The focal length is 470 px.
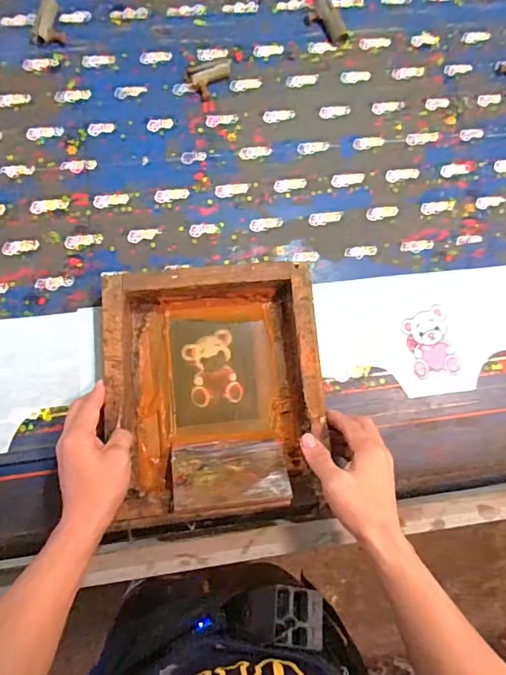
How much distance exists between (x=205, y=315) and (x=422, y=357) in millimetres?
273

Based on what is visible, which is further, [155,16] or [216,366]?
[155,16]

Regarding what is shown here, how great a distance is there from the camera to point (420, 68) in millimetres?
666

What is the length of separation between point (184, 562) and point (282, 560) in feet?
3.37

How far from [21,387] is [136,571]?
0.801ft

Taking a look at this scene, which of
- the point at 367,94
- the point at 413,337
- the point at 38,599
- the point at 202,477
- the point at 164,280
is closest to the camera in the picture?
the point at 38,599

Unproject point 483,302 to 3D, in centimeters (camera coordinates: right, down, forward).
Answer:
(29.2, -4.4, 60.3)

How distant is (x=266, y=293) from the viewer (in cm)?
57.4

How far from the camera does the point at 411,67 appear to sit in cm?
66.5

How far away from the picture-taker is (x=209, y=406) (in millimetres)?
552

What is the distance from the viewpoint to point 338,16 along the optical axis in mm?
659

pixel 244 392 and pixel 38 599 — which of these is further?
pixel 244 392

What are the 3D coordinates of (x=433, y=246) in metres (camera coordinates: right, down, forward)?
(0.233, -0.116, 0.616)

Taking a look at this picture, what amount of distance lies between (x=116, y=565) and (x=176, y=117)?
1.825 feet

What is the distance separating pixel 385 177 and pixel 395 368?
0.830 ft

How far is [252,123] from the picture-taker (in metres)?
0.63

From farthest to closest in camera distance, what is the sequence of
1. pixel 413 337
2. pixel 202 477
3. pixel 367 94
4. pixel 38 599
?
pixel 367 94, pixel 413 337, pixel 202 477, pixel 38 599

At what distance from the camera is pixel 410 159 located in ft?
2.09

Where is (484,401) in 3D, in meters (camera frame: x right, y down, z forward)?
(0.285, 0.079, 0.583)

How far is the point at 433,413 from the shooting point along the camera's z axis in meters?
0.57

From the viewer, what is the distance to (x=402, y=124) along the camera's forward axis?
2.119 ft

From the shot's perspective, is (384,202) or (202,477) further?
(384,202)

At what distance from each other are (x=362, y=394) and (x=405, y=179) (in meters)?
0.29
